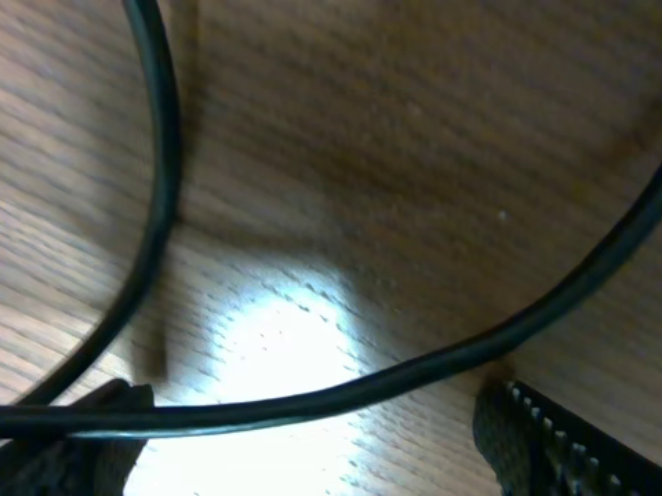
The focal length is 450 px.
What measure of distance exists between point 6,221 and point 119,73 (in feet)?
0.129

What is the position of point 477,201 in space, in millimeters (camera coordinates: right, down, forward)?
(26, -8, 81)

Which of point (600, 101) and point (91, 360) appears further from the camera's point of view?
point (91, 360)

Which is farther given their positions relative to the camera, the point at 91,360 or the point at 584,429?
the point at 91,360

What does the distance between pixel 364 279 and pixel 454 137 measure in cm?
3.1

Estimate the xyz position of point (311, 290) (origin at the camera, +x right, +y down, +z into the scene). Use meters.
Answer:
(-0.004, 0.008, 0.089)

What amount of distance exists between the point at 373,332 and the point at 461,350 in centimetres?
1.8

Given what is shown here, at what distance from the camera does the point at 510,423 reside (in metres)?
0.090

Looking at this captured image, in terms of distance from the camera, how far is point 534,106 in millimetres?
75

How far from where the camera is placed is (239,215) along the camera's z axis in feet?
0.277

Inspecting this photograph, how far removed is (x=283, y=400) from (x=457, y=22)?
0.076 metres

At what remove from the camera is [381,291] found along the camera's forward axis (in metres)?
0.089

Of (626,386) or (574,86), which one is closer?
(574,86)

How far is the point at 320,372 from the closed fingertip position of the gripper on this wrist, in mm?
7

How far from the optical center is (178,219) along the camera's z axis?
85 mm

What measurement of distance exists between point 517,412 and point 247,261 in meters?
0.061

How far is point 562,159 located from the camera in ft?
0.255

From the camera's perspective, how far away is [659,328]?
0.292 ft

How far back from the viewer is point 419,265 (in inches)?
3.40

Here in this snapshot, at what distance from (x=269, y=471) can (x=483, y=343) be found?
61 mm

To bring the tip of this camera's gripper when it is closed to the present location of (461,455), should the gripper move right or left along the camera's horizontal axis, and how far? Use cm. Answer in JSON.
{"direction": "right", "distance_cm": 3.4}

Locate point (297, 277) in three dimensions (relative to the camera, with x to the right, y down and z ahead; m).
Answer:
(-0.007, 0.006, 0.088)

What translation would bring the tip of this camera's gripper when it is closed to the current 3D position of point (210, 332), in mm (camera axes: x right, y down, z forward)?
(-22, -16, -1)

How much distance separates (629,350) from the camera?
9.1 cm
